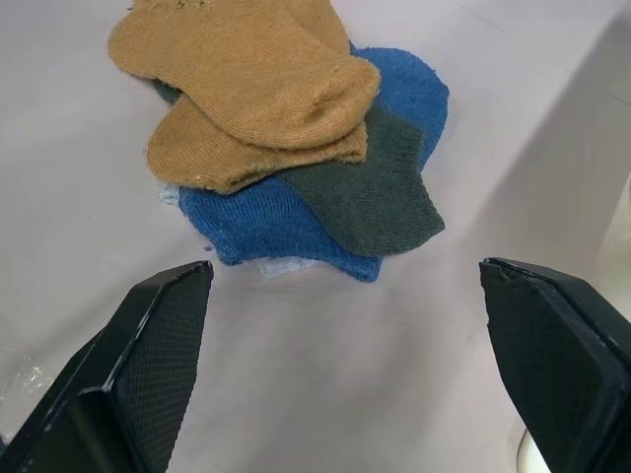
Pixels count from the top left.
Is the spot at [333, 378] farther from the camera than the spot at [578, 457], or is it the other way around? The spot at [333, 378].
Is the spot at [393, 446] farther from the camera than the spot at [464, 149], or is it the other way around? The spot at [464, 149].
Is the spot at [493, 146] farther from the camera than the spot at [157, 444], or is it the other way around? The spot at [493, 146].
